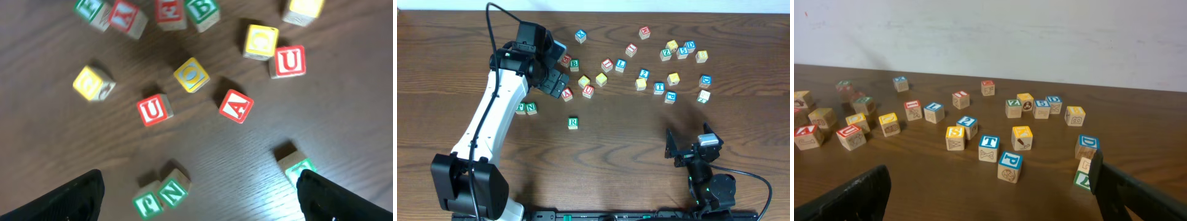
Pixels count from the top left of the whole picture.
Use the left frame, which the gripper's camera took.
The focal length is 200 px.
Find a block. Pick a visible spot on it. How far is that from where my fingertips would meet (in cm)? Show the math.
Where the fingertips would meet: pixel (195, 181), depth ≈ 9.5 cm
Block: pixel (236, 105), depth ≈ 22.0 cm
Ahead = object depth − fingertip depth = 22.0 − 9.5 = 12.5 cm
Right of the fingertips ≈ 4.4 cm
Down from the fingertips ≈ -3.9 cm
Distance = √(ahead² + right² + down²) = √(12.5² + 4.4² + (-3.9)²) = 13.8 cm
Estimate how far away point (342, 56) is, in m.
0.232
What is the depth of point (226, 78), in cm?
24.9
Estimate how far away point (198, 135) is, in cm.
25.9
